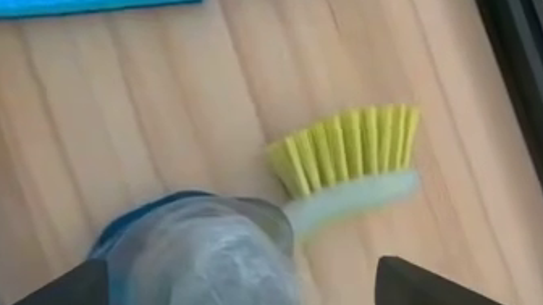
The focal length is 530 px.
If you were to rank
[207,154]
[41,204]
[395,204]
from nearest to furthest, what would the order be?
[41,204], [207,154], [395,204]

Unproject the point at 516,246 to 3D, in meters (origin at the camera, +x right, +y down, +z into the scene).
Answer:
(0.125, 0.049, 0.286)

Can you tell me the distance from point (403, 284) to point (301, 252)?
0.16 m

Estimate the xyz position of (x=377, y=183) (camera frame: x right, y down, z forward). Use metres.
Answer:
(0.045, 0.014, 0.238)

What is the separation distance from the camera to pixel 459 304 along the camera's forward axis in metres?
0.09

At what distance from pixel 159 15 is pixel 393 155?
0.13 m

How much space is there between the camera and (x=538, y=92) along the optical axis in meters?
0.29

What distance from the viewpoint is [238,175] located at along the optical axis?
0.25m

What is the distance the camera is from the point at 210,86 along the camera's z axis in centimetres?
25.3

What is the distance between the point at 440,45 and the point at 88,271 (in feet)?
0.79

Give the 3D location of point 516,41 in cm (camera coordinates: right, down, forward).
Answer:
(12.2, -5.6, 28.9)

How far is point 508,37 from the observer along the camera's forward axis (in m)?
0.29

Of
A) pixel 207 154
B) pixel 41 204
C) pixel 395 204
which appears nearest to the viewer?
pixel 41 204

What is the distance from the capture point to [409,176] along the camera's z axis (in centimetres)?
24.4

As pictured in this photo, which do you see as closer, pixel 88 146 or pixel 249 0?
pixel 88 146

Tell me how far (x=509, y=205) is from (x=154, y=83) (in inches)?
7.57

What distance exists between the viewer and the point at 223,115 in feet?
0.83

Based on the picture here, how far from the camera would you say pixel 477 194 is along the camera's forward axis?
0.28 metres

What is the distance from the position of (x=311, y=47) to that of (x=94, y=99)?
10.9 centimetres

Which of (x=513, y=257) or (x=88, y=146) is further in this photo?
(x=513, y=257)

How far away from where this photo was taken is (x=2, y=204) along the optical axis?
22.1 cm

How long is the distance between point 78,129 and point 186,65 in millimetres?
60

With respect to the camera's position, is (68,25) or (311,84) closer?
(68,25)
